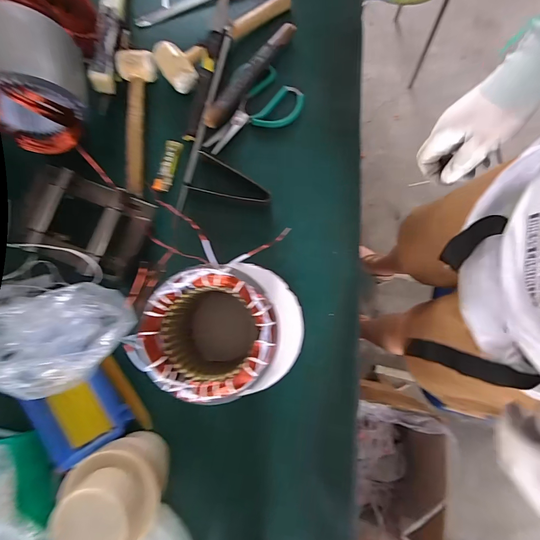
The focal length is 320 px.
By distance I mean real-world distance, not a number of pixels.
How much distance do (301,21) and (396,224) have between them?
2.928 feet

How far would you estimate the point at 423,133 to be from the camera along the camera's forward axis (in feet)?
4.72

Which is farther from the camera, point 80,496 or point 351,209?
point 351,209

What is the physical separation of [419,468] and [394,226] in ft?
2.77

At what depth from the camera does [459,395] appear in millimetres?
606

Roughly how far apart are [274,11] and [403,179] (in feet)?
3.19

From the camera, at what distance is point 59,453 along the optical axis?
1.514 feet

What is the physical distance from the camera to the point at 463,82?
1.49m

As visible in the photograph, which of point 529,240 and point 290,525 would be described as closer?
point 529,240

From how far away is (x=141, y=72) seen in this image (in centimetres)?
53.9

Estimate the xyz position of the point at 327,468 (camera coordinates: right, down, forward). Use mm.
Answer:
(99, 341, 558)

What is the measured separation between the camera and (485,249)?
347 mm

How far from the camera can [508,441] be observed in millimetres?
283

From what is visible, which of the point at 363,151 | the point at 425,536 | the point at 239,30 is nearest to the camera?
the point at 239,30

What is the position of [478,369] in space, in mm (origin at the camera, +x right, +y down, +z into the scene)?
(245, 117, 381)

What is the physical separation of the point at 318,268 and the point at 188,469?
1.388ft

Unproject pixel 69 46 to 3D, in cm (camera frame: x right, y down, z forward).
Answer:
(-29.4, -32.8, 47.6)

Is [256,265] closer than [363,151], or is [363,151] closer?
[256,265]

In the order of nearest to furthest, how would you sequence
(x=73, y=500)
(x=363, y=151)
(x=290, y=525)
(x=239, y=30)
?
(x=73, y=500) → (x=290, y=525) → (x=239, y=30) → (x=363, y=151)

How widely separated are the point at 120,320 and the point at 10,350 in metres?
0.14

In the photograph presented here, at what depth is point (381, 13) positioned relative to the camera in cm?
155.3

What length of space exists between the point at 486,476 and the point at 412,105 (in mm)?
1514

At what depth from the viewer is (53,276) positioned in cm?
51.7
